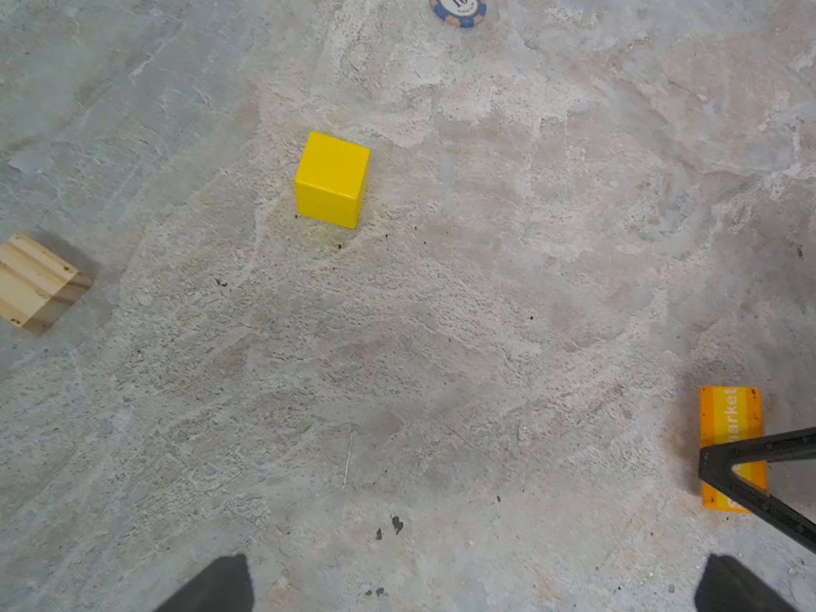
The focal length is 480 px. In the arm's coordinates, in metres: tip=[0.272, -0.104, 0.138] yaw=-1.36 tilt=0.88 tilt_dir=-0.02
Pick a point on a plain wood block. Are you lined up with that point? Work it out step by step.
Plain wood block: pixel (24, 283)
Going straight down, the gripper lands at: (389, 546)
Error right in the image ≈ -0.157 m
Error up in the image ≈ 0.097 m
Image right, in the arm's axes = (cos(yaw), sin(yaw)) = (cos(-1.36), sin(-1.36)) = (0.209, -0.978)
Image up, in the arm's axes = (-sin(yaw), cos(yaw)) = (0.978, 0.209)
Move = error right × image right + error up × image up = -0.157 × (0.209, -0.978) + 0.097 × (0.978, 0.209) = (0.062, 0.174) m
New position = tip + move = (0.272, -0.104) + (0.062, 0.174) = (0.334, 0.070) m
Length of the move = √(0.062² + 0.174²) = 0.185 m
Lined up (within 0.02 m)? 0.185 ≥ 0.02, so no
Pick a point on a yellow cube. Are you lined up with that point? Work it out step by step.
Yellow cube: pixel (332, 180)
Going straight down, the gripper lands at: (389, 546)
Error right in the image ≈ -0.040 m
Error up in the image ≈ 0.153 m
Image right, in the arm's axes = (cos(yaw), sin(yaw)) = (cos(-1.36), sin(-1.36)) = (0.209, -0.978)
Image up, in the arm's axes = (-sin(yaw), cos(yaw)) = (0.978, 0.209)
Move = error right × image right + error up × image up = -0.040 × (0.209, -0.978) + 0.153 × (0.978, 0.209) = (0.141, 0.071) m
New position = tip + move = (0.272, -0.104) + (0.141, 0.071) = (0.413, -0.033) m
Length of the move = √(0.141² + 0.071²) = 0.158 m
Lined up (within 0.02 m)? 0.158 ≥ 0.02, so no
